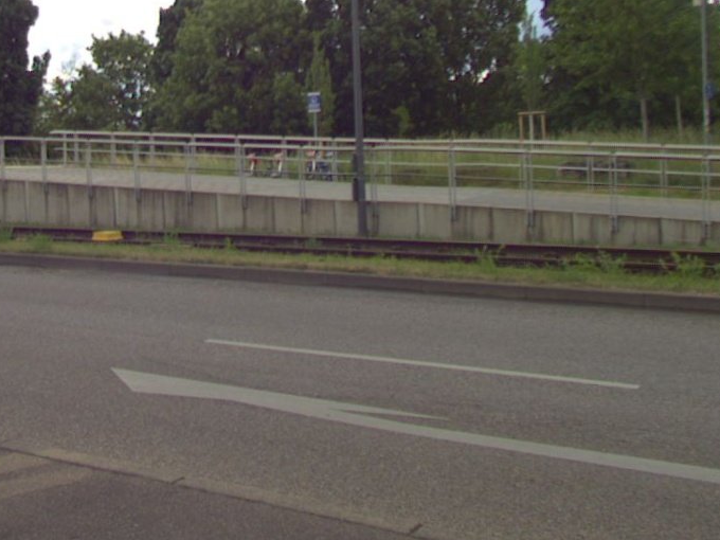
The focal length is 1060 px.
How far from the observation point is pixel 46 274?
40.8ft

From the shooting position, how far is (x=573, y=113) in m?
42.2

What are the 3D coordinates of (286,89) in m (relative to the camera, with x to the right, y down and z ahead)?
(-2.81, -6.87, 41.79)

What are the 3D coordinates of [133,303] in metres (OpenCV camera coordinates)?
(-2.14, 0.34, 10.08)

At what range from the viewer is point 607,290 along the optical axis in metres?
10.4

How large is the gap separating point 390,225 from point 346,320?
30.3 feet

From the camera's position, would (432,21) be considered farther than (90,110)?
Yes

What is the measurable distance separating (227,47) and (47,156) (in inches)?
1330

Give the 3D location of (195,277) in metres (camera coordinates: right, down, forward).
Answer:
(-1.86, 0.11, 12.16)

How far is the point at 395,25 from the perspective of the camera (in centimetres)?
4321

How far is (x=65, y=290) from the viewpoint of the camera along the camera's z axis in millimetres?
10978

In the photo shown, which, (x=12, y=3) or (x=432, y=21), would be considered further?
(x=12, y=3)

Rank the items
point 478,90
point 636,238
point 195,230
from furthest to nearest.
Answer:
point 478,90
point 195,230
point 636,238

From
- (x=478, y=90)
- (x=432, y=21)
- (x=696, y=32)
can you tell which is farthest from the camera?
(x=478, y=90)

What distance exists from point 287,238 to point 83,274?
578cm

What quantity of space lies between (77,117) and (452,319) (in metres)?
33.7

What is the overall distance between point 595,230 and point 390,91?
90.8ft

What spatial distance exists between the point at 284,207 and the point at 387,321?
10.2 metres

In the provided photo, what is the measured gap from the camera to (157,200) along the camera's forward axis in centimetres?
2034

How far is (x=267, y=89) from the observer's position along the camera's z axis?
4319 centimetres

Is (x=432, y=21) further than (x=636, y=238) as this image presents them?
Yes

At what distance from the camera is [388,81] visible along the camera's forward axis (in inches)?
1701

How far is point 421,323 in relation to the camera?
364 inches
